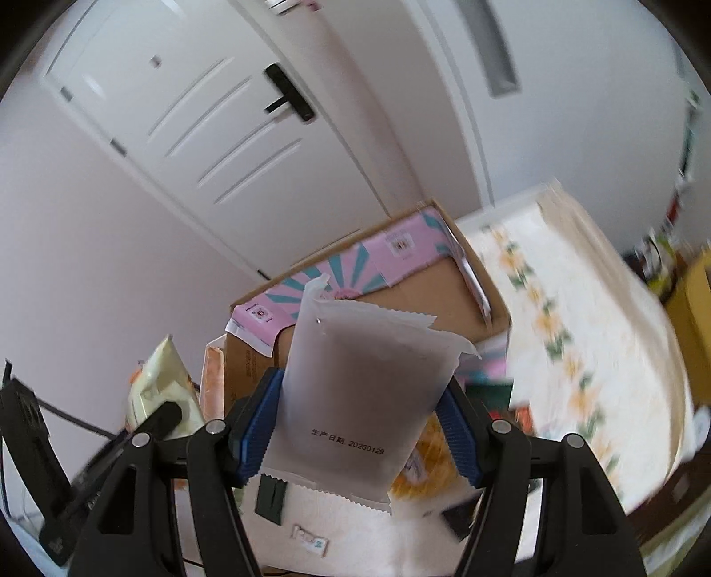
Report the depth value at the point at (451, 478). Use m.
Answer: Around 0.209 metres.
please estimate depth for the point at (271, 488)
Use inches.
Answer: Around 11.8 inches.
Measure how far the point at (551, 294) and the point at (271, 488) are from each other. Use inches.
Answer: Around 17.1 inches.
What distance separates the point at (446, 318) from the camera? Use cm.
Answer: Around 30.6 centimetres.
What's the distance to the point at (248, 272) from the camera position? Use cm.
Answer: Around 139.9 centimetres.
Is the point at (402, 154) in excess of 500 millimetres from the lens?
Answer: Yes.
